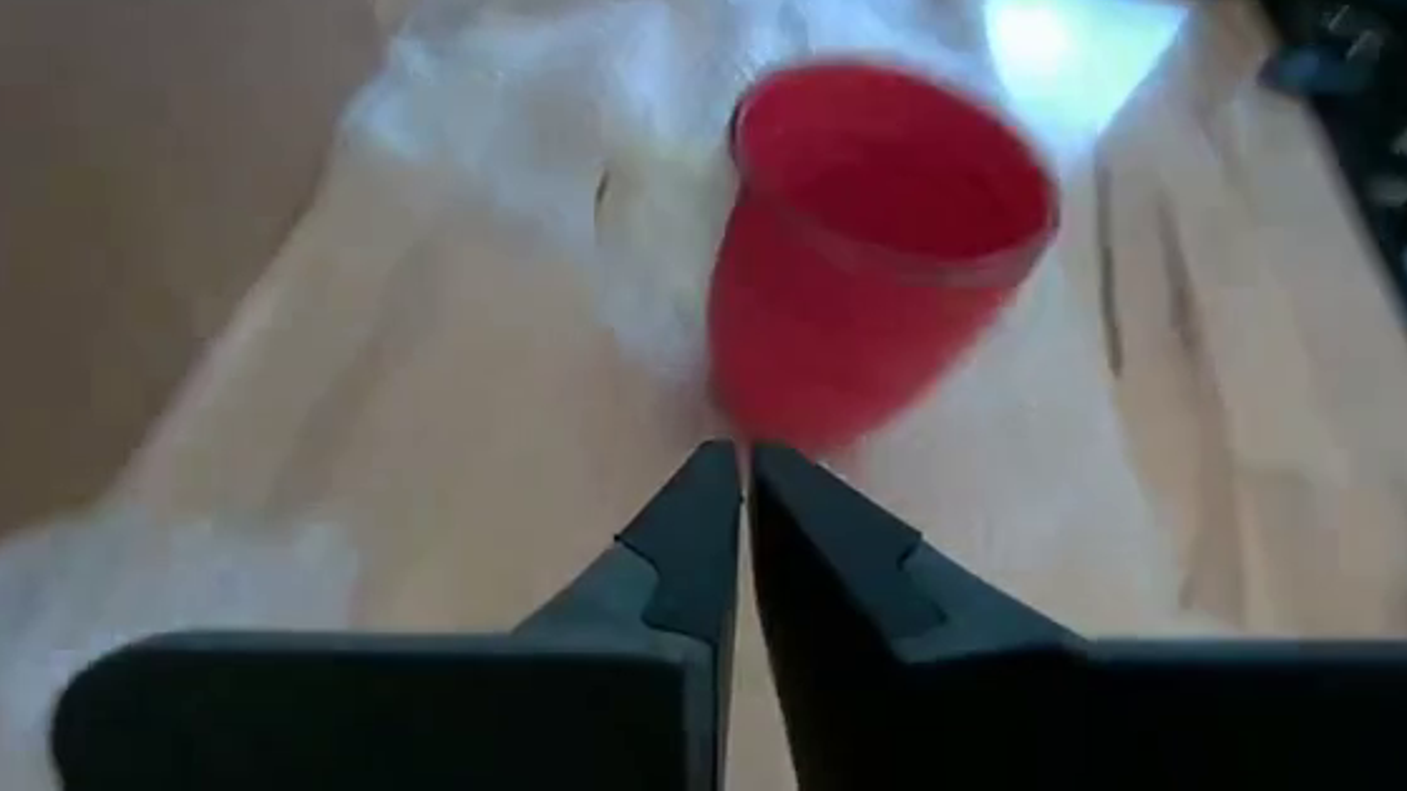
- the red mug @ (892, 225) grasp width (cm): 7.5
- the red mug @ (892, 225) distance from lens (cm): 24.9
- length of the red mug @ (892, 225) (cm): 10.5
